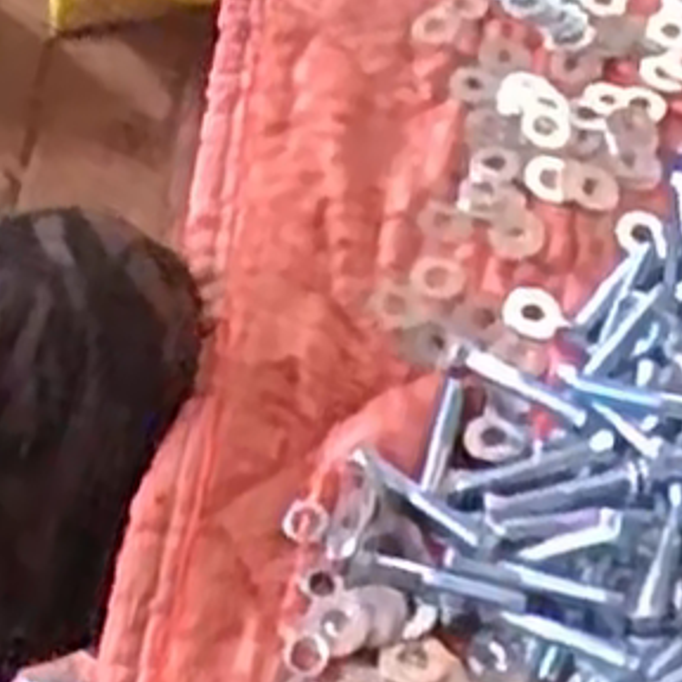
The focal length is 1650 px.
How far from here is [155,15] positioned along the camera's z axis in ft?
3.869

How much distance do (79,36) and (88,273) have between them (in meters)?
0.701

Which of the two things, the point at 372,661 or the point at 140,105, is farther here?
the point at 140,105

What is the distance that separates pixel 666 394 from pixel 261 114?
198mm

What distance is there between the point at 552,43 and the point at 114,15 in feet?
1.929

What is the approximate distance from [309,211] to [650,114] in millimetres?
154

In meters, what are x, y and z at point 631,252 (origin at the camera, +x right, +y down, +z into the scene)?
(0.111, -0.034, 0.639)

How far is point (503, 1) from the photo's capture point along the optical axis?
0.703 m

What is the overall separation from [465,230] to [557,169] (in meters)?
0.050

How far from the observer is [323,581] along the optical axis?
546 millimetres

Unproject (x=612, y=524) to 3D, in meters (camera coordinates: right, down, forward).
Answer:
(0.087, 0.058, 0.544)

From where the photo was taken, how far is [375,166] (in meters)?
0.645

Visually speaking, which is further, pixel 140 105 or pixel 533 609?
pixel 140 105

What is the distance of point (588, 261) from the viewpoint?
0.632m

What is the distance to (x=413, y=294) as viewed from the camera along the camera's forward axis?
2.031 ft

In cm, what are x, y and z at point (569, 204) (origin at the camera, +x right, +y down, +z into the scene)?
(9.0, -5.4, 65.1)

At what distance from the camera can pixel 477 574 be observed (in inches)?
21.28

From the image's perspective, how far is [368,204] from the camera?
2.087 feet

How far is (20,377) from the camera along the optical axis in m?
0.547

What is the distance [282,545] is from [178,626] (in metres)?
0.045
